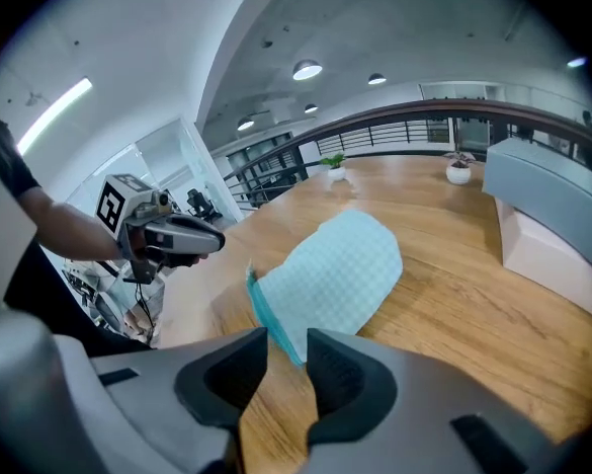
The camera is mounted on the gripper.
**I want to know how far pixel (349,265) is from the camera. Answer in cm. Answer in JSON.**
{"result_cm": 15.6}

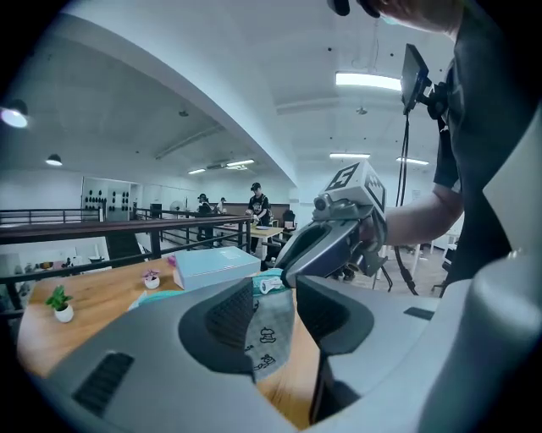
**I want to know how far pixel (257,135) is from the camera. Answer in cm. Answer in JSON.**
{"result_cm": 181.4}

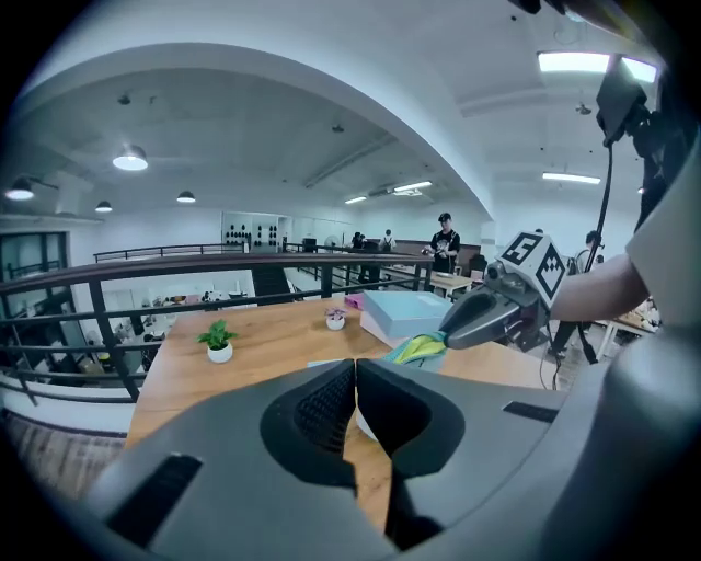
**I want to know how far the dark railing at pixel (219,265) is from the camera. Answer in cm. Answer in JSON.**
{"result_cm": 62.3}

